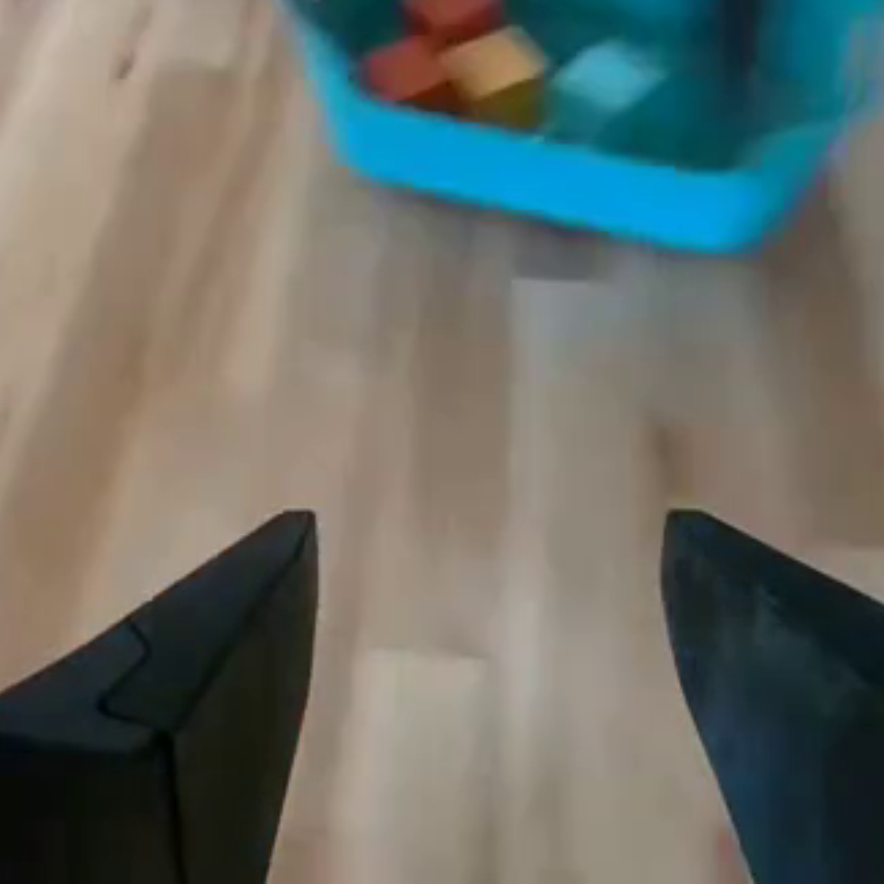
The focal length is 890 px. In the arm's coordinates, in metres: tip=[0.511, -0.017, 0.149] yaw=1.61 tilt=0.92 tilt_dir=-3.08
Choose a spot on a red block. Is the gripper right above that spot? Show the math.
Red block: at (452, 12)
Going straight down, the gripper lands at: (475, 779)
Offset right in the picture ≈ 0.001 m
Offset up in the picture ≈ 0.294 m
Picture right, in the arm's axes = (cos(yaw), sin(yaw)) = (cos(1.61), sin(1.61)) = (-0.039, 0.999)
Picture up, in the arm's axes = (-sin(yaw), cos(yaw)) = (-0.999, -0.039)
Move = offset right * picture right + offset up * picture up = 0.001 * (-0.039, 0.999) + 0.294 * (-0.999, -0.039) = (-0.294, -0.010) m
Goal = tip + move = (0.511, -0.017) + (-0.294, -0.010) = (0.217, -0.027) m
Distance to move = sqrt((-0.294)^2 + (-0.010)^2) = 0.294 m
Lined up (within 0.02 m)? 0.294 >= 0.02, so no
